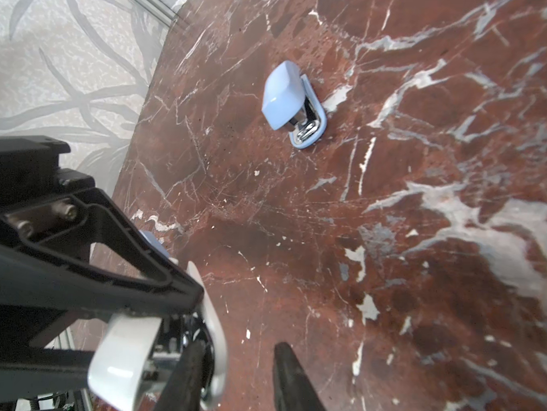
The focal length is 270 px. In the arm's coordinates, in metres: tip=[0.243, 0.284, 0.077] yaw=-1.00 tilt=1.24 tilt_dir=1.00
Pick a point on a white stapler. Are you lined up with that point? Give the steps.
White stapler: pixel (122, 359)
Spot straight below the gripper: (231, 354)
Offset right in the image ≈ -0.013 m
Offset up in the image ≈ -0.002 m
Image right, in the arm's axes = (cos(yaw), sin(yaw)) = (cos(-1.00), sin(-1.00)) = (0.540, -0.841)
Image up, in the arm's axes = (-sin(yaw), cos(yaw)) = (0.841, 0.540)
Move = offset right × image right + offset up × image up = -0.013 × (0.540, -0.841) + (-0.002) × (0.841, 0.540) = (-0.009, 0.010) m
Target = tip + move = (0.243, 0.284) + (-0.009, 0.010) = (0.234, 0.294) m
Length of the move = √((-0.009)² + 0.010²) = 0.013 m
Lined up (within 0.02 m)? 0.013 < 0.02, so yes
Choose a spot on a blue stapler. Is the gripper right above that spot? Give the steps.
Blue stapler: pixel (293, 109)
Spot straight below the gripper: (231, 354)
Offset right in the image ≈ 0.018 m
Offset up in the image ≈ 0.125 m
Image right, in the arm's axes = (cos(yaw), sin(yaw)) = (cos(-1.00), sin(-1.00)) = (0.540, -0.841)
Image up, in the arm's axes = (-sin(yaw), cos(yaw)) = (0.841, 0.540)
Move = offset right × image right + offset up × image up = 0.018 × (0.540, -0.841) + 0.125 × (0.841, 0.540) = (0.115, 0.052) m
Target = tip + move = (0.243, 0.284) + (0.115, 0.052) = (0.358, 0.336) m
Length of the move = √(0.115² + 0.052²) = 0.126 m
Lined up (within 0.02 m)? 0.126 ≥ 0.02, so no
